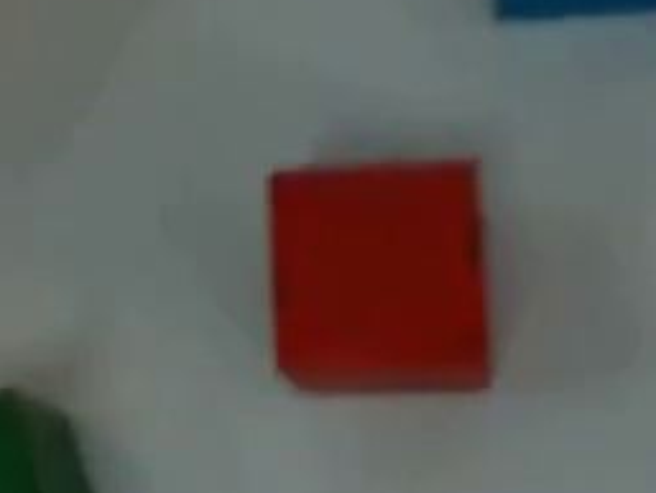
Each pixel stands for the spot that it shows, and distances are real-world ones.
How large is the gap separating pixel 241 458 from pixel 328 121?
93mm

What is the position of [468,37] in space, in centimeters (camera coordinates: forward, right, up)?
(42.2, 3.8, 5.6)

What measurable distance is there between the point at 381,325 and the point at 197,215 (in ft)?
0.272

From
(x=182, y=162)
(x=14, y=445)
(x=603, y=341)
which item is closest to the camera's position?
(x=14, y=445)

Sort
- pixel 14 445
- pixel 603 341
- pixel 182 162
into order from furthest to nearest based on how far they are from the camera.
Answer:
pixel 182 162 → pixel 603 341 → pixel 14 445

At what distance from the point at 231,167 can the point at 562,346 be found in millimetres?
101

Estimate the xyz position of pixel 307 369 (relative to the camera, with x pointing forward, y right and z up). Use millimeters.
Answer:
(356, -5, -28)

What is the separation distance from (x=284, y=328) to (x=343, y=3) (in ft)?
0.365

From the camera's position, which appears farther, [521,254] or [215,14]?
[215,14]

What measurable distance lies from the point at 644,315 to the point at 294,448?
3.78 inches

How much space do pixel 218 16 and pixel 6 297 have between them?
9.6 cm

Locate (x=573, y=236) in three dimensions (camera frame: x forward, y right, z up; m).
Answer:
(0.405, 0.064, 0.003)

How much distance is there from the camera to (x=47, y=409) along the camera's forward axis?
388 millimetres

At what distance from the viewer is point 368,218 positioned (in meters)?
0.361

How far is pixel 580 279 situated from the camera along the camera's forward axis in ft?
1.317

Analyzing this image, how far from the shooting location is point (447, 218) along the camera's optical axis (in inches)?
14.14

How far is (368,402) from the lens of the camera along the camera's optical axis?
399 mm

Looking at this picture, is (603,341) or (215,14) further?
(215,14)

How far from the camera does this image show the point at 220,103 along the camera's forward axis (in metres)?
0.425

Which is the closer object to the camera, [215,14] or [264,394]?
[264,394]

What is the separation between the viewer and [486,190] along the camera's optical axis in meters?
0.410

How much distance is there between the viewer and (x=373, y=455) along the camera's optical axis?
0.395 metres

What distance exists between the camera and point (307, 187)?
365 millimetres
